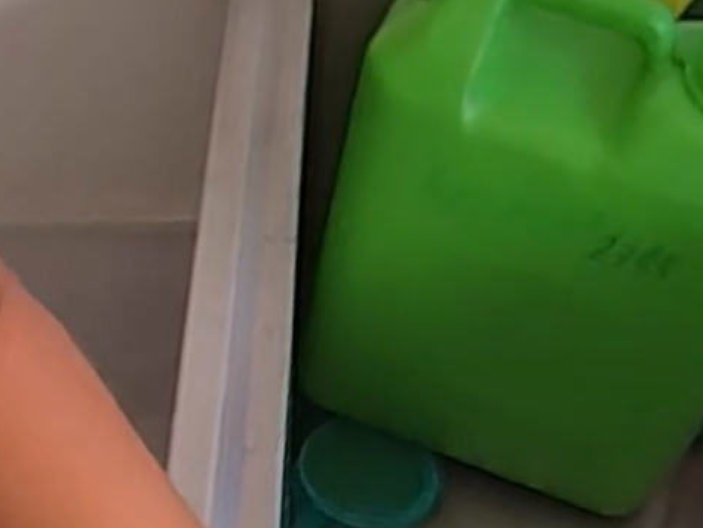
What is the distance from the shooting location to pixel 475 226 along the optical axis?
80.6 cm

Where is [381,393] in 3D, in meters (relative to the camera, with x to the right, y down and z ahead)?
(0.025, 0.106, 0.953)

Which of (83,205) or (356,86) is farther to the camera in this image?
(83,205)

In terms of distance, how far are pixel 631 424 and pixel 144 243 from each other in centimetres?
51.2

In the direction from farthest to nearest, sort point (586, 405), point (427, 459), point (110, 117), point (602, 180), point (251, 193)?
point (110, 117) → point (427, 459) → point (586, 405) → point (602, 180) → point (251, 193)

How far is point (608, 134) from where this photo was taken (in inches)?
29.34

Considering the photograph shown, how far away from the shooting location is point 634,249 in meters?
0.770

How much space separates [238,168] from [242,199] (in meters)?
0.030

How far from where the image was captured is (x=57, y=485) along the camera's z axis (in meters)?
0.346

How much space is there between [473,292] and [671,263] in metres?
0.142

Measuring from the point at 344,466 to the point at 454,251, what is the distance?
23.8 cm

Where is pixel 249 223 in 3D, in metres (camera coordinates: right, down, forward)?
(-0.057, -0.022, 0.658)

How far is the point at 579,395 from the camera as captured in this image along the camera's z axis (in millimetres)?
865

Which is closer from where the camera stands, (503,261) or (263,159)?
(263,159)

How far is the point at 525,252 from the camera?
80.3 centimetres

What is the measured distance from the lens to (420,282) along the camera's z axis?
860 mm

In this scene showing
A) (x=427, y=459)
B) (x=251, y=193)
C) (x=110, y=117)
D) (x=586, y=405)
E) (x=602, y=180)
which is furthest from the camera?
(x=110, y=117)

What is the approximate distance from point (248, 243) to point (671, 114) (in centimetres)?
28.4

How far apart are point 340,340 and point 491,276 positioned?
0.165 metres

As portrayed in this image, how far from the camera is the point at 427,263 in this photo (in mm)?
846

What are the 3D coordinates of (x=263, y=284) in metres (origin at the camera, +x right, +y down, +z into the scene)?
(-0.048, 0.011, 0.645)

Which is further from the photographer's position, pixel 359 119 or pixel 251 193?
pixel 359 119

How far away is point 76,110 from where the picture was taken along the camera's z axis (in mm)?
1108
